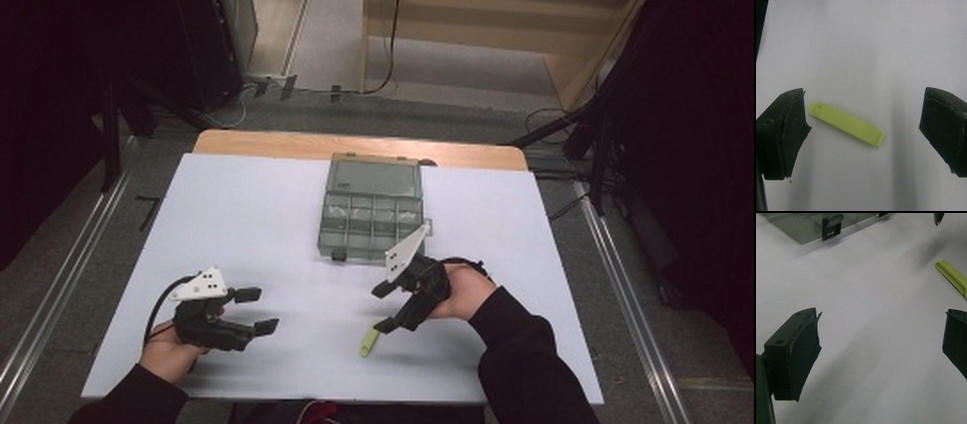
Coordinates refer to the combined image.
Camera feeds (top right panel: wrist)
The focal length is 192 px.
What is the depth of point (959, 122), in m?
0.075
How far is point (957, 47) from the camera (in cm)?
15.9
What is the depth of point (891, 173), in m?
0.141
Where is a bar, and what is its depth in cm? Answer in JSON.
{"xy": [846, 123], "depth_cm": 14.6}
